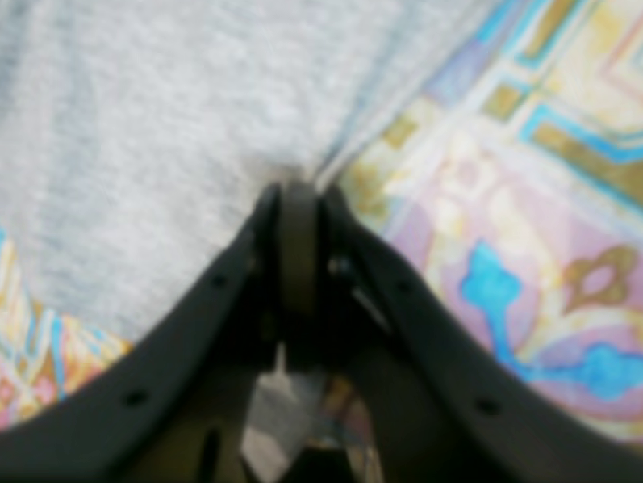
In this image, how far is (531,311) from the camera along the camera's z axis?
0.10 m

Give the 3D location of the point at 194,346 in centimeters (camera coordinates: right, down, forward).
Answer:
(-2.0, 1.6, 6.7)

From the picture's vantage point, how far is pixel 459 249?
0.343 ft

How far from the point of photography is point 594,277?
9.7 cm

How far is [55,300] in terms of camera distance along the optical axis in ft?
0.50

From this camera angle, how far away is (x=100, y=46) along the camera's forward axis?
12.2cm

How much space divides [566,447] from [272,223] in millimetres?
65

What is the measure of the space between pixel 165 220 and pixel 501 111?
0.09 meters

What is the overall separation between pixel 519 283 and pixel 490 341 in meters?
0.02

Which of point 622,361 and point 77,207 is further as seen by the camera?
point 77,207

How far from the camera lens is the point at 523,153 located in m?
0.10

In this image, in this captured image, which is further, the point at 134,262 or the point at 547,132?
the point at 134,262

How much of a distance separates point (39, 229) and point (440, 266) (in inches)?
5.08

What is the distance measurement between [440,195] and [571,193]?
26 mm

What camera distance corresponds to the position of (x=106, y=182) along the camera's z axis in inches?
5.23

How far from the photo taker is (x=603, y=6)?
0.276 feet

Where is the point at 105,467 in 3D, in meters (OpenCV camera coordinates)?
(-0.023, 0.024, 0.046)

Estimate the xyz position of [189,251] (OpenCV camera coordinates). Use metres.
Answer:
(-0.039, 0.003, 0.130)

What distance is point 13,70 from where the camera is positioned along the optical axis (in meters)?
0.13

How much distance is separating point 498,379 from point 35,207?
14.7 centimetres

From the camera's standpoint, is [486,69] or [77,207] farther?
[77,207]
